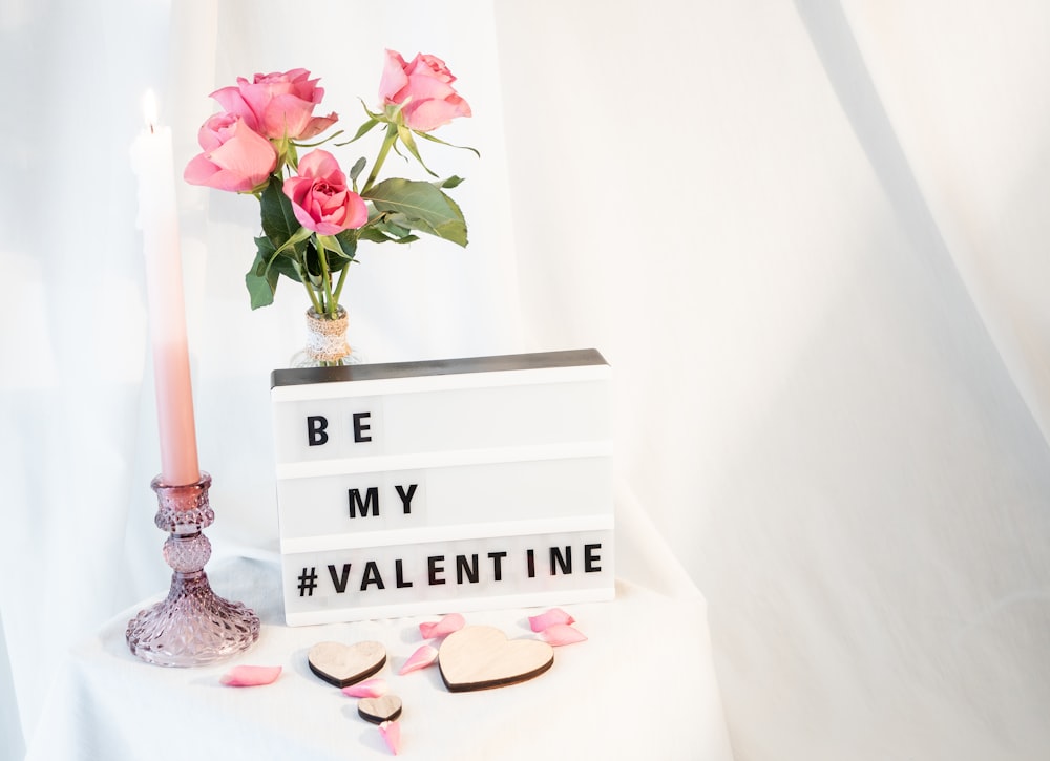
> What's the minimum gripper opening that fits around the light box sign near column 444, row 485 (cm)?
I'd say 20.2 cm.
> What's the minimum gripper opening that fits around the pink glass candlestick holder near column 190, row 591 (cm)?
I'd say 7.0 cm.
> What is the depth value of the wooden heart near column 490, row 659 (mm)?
Depth: 893 mm.
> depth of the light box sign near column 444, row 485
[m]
0.948 m.
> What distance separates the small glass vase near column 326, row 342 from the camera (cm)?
99.4 cm from the camera.
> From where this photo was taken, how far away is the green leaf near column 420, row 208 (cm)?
About 97.9 cm from the camera.
